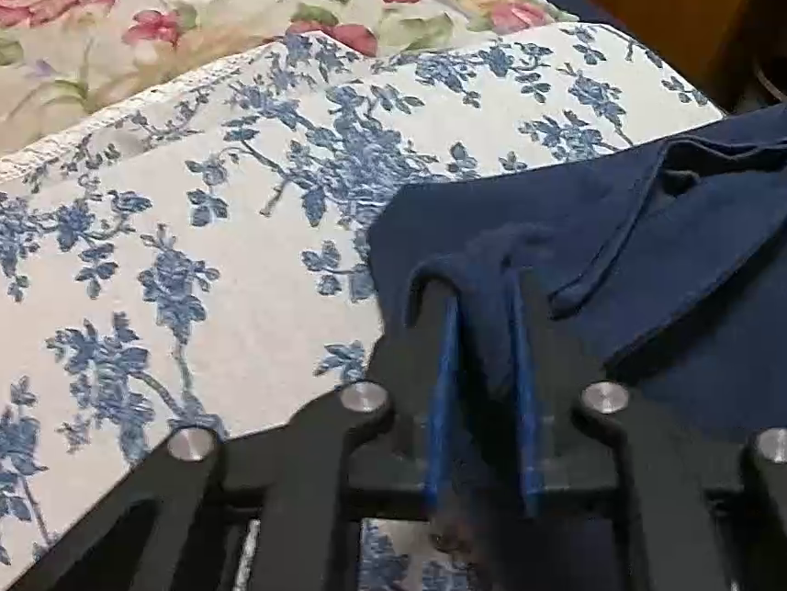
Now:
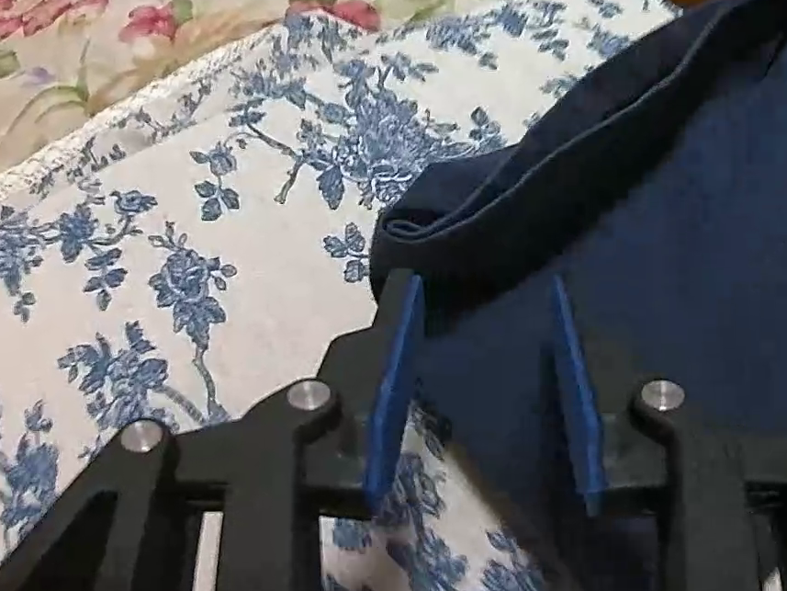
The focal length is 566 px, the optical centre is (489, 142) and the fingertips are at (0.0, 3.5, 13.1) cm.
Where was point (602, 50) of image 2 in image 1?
[582, 96]
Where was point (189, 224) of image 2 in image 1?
[179, 228]
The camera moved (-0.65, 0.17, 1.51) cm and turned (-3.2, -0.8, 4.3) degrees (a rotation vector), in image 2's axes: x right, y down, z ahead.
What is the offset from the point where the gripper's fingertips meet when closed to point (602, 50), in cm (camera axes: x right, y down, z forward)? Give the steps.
Match in image 1: (582, 96)
Lens distortion: too large to triangulate
Estimated depth: about 29.2 cm
Right of the camera: about 6.0 cm
Down from the camera: about -4.9 cm
Offset = (right, down, depth) - fingertips = (6.0, -4.9, 29.2) - (0.0, 3.5, 13.1) = (6.0, -8.4, 16.1) cm
Between the fingers? no
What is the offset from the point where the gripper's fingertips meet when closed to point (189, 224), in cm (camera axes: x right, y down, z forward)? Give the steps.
Match in image 1: (179, 228)
Lens distortion: too large to triangulate
Estimated depth: about 17.8 cm
Right of the camera: about -10.6 cm
Down from the camera: about 2.9 cm
Offset = (right, down, depth) - fingertips = (-10.6, 2.9, 17.8) - (0.0, 3.5, 13.1) = (-10.6, -0.6, 4.7) cm
Between the fingers? no
